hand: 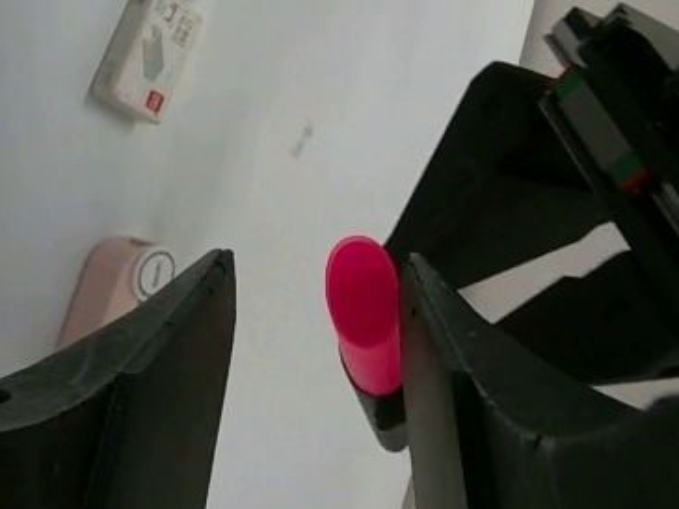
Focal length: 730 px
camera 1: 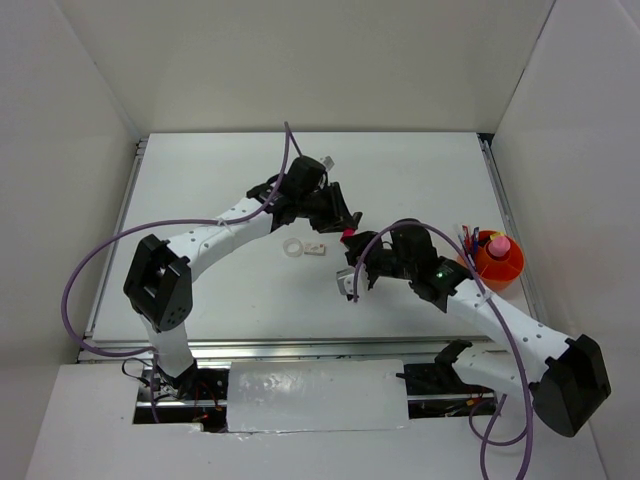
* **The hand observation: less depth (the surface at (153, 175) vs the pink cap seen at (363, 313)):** the pink cap seen at (363, 313)
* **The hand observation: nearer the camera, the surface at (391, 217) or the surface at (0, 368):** the surface at (0, 368)
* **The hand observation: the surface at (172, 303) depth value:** 11.2 centimeters
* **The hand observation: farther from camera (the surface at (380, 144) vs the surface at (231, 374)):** the surface at (380, 144)
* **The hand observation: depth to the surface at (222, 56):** 36.2 centimeters
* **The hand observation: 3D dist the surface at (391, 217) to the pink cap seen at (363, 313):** 39.7 centimeters
